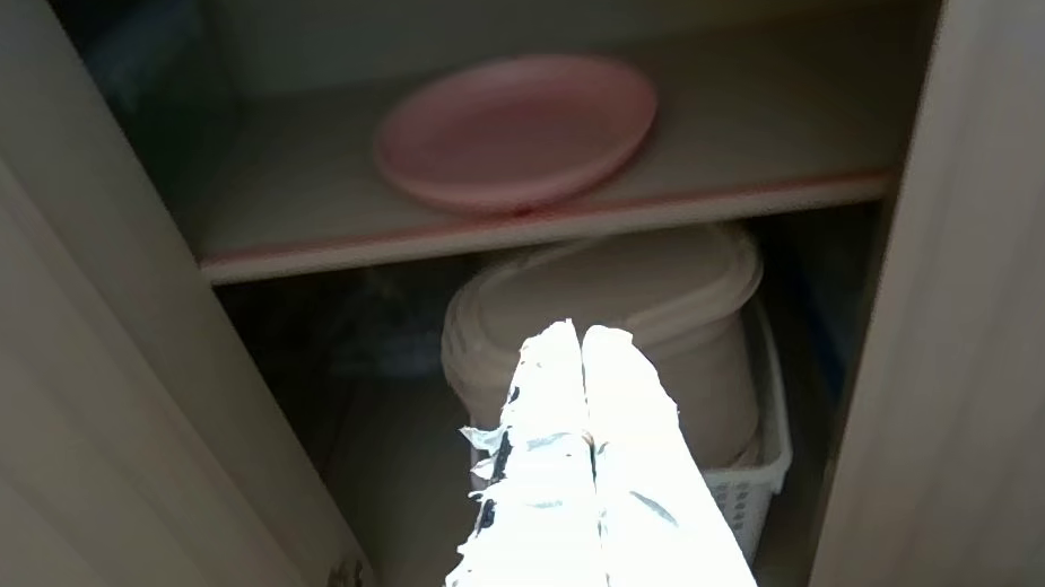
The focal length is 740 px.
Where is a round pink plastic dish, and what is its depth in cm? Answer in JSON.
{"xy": [514, 132], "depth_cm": 53.8}
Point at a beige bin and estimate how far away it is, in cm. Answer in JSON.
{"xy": [665, 282], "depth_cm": 53.5}
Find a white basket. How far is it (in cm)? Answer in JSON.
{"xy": [746, 488], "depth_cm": 57.6}
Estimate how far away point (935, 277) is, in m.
0.346
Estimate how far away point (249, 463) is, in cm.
52.2
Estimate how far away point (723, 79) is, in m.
0.552
